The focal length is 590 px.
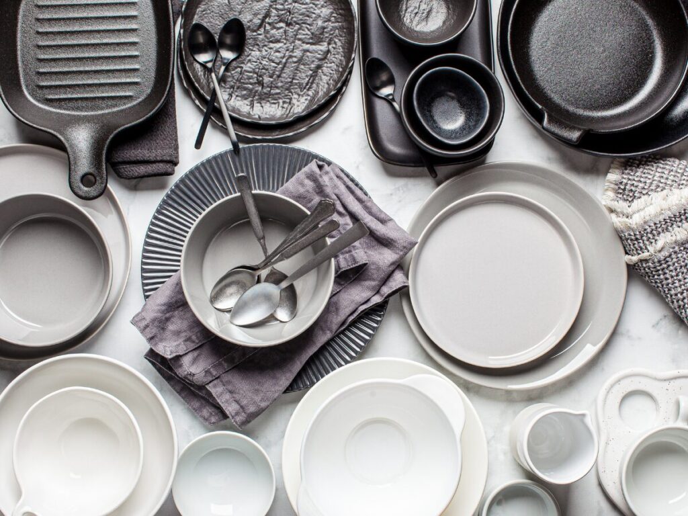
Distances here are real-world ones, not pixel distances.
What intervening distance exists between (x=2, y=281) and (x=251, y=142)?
1.31 feet

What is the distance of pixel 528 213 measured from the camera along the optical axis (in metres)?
0.86

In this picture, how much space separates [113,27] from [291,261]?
1.41ft

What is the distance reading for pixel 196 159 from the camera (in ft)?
2.87

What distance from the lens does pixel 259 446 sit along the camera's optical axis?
0.80 meters

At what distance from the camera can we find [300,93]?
87 cm

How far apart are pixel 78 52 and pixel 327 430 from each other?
638mm

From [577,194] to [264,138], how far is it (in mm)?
459

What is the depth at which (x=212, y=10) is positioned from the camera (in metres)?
0.87

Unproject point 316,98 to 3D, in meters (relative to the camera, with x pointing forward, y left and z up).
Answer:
(0.87, 0.04, 0.23)

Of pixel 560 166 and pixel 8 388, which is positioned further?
pixel 560 166

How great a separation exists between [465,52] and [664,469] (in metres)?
0.67

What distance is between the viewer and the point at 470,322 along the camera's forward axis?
85 centimetres

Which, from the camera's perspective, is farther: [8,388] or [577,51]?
[577,51]

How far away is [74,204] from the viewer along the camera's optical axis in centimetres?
77

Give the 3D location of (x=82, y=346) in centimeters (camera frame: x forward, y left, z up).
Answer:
(85, 37, -13)

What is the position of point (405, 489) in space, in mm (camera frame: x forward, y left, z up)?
(780, -81, -304)

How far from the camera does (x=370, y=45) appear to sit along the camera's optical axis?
87cm

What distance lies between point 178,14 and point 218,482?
26.5 inches

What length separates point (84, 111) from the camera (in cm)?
84
